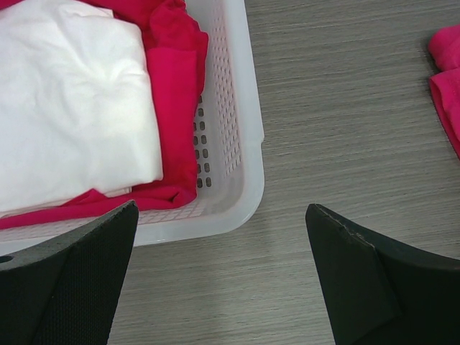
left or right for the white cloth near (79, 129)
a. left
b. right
a. left
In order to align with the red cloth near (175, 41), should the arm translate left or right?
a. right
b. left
b. left
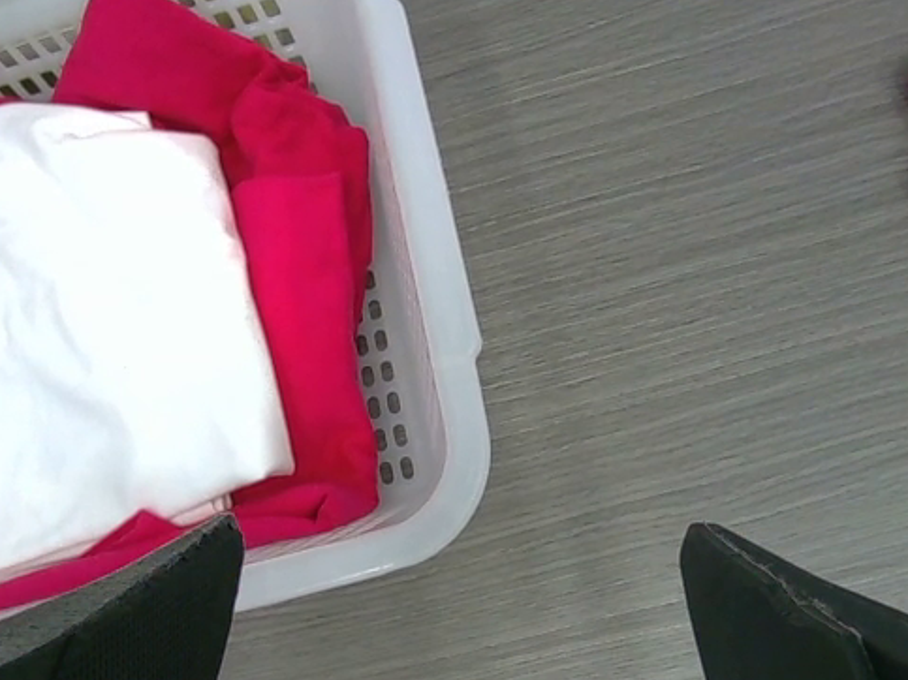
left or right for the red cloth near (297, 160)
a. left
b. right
a. left
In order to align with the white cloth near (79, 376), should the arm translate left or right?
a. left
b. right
a. left
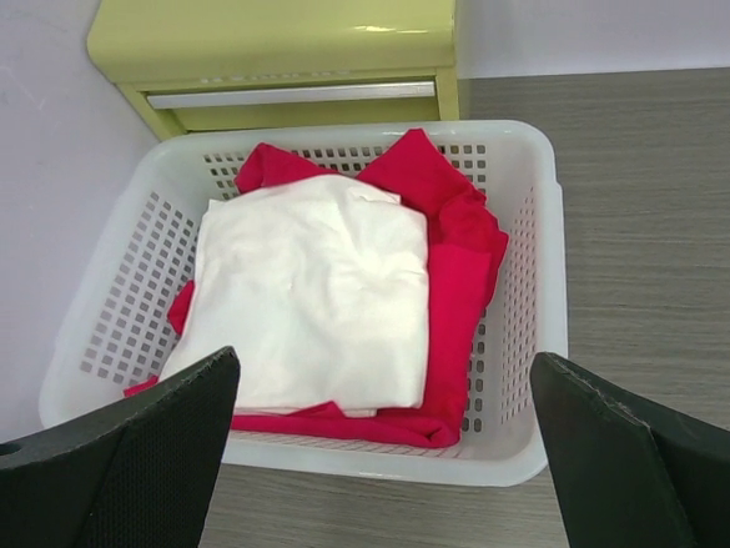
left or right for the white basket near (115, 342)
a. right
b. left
b. left
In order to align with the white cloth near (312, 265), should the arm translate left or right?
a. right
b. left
b. left
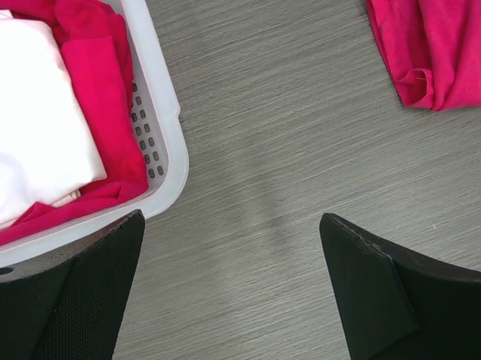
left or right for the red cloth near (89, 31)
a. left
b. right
a. left
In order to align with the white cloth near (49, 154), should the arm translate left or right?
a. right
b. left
b. left
